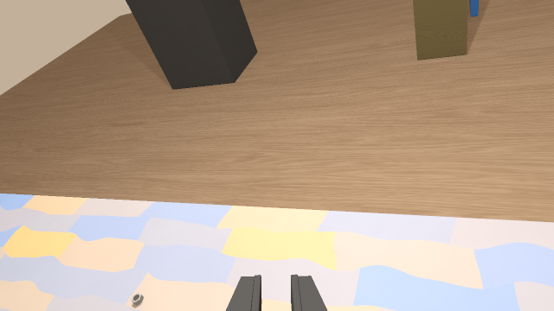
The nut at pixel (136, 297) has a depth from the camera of 1.2 ft.
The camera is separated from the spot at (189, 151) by 6.9 ft.
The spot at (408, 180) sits 4.8 ft from the camera.
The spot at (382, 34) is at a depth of 8.2 ft.
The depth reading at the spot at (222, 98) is 8.1 ft.
